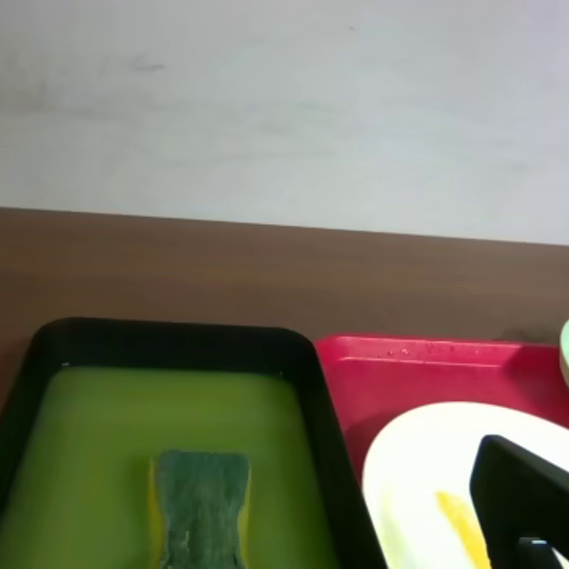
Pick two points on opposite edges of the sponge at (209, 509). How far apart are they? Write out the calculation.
True size ≈ 4.8 cm
Edge pixels: (149, 509), (247, 509)
Size in pixels = 247 - 149 = 98 px
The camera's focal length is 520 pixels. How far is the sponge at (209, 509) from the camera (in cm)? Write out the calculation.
Distance from the camera = focal length · true size / size in pixels = 520 · 4.8 / 98 = 25.5 cm
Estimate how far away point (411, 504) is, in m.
0.291
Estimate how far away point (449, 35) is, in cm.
53.9
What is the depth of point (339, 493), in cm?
27.1
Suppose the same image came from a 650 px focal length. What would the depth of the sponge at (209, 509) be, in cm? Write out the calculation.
Distance from the camera = focal length · true size / size in pixels = 650 · 4.8 / 98 = 31.8 cm
